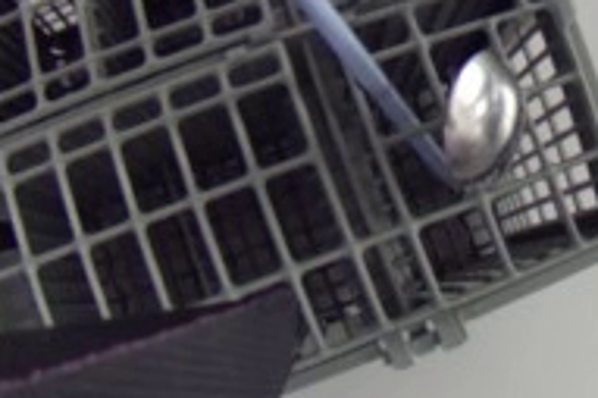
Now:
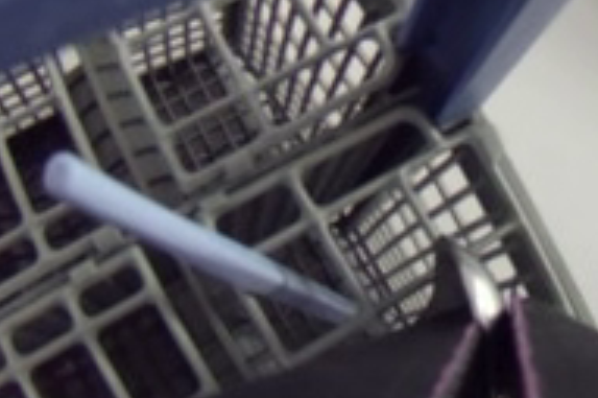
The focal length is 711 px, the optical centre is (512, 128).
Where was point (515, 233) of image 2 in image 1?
[572, 83]
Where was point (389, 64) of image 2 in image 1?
out of view
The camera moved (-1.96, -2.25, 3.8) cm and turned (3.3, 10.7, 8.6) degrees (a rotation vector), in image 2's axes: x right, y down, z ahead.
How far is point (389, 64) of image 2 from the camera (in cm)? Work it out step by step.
Match in image 1: out of view, so can't triangulate
Depth by eye: about 12.6 cm
